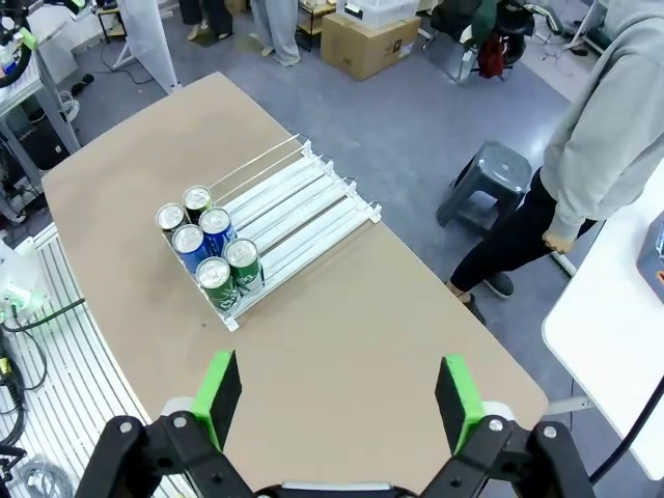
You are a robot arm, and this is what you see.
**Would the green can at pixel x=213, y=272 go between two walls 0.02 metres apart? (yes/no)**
No

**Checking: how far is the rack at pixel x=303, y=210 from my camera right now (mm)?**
767

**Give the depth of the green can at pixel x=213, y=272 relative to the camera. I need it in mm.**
548

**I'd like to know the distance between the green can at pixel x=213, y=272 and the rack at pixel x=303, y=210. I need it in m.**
0.278

